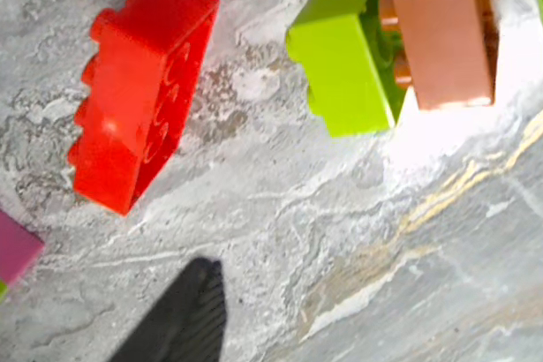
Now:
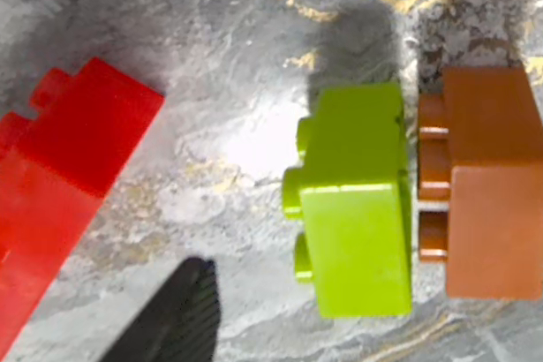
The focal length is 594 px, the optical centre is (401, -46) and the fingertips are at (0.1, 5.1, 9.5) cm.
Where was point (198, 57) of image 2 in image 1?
out of view
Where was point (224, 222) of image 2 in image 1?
[282, 97]
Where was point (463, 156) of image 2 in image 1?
out of view
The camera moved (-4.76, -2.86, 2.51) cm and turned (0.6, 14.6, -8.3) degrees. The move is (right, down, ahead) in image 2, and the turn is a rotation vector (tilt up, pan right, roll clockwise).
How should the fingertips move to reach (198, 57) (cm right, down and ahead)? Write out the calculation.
Match in image 1: out of view, so can't triangulate
Depth by eye ≈ 13.8 cm
Right of the camera ≈ -4.7 cm
Down from the camera ≈ 2.2 cm
Offset = (right, down, depth) − fingertips = (-4.7, 2.2, 13.8) − (0.1, 5.1, 9.5) = (-4.8, -2.9, 4.3) cm
Would the fingertips close on that exact spot? no
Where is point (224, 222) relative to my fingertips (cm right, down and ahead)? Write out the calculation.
Match in image 1: (282, 97)
Lens distortion: small
With the camera's turn undone = (282, 97) rotated by (-0.6, -14.6, 8.3) degrees = (89, 85)
Shift in y = 85 − 222 = -137 px
Pixels from centre = 85 − (-46) = 131 px
Depth = (focal length × move down − pixels from centre × move ahead) ÷ shift = (594 × (-2.86) − 131 × 2.51) ÷ (-137) = (-1698.84 − 328.81) ÷ (-137) = -2027.65 ÷ (-137) = 14.8 cm
Right of the camera ≈ -4.4 cm
Down from the camera ≈ 6.2 cm
Offset = (right, down, depth) − fingertips = (-4.4, 6.2, 14.8) − (0.1, 5.1, 9.5) = (-4.5, 1.1, 5.3) cm
Would the fingertips close on that exact spot? no
